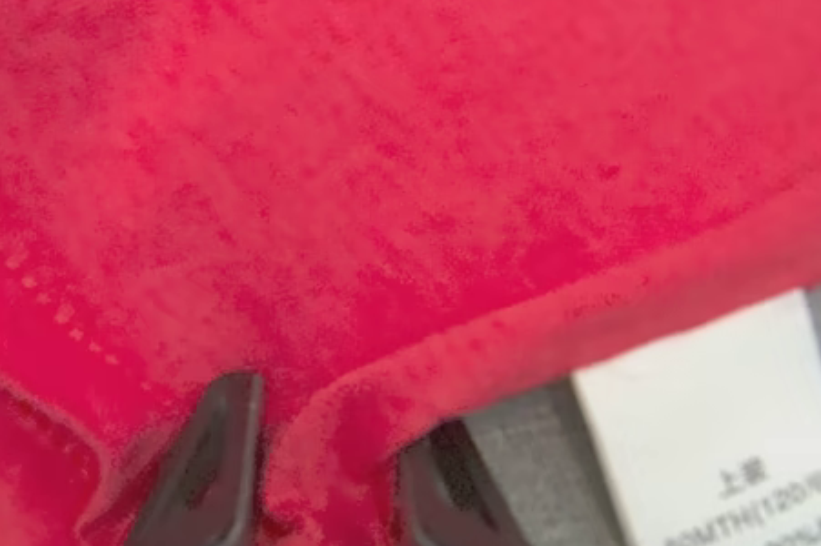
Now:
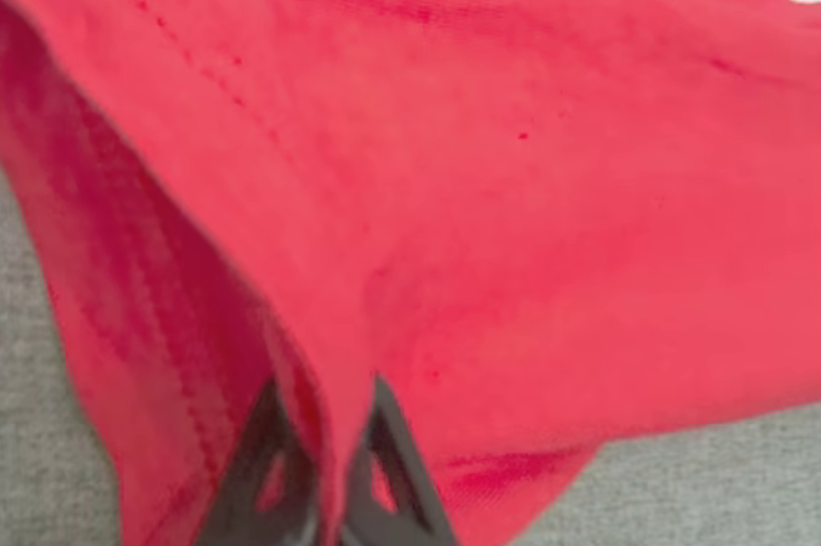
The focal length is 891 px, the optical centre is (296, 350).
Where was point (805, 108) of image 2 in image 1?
out of view
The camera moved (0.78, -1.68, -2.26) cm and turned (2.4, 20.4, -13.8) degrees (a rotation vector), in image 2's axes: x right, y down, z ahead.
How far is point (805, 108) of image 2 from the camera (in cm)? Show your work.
In image 1: out of view, so can't triangulate
Estimated depth ≈ 19.1 cm
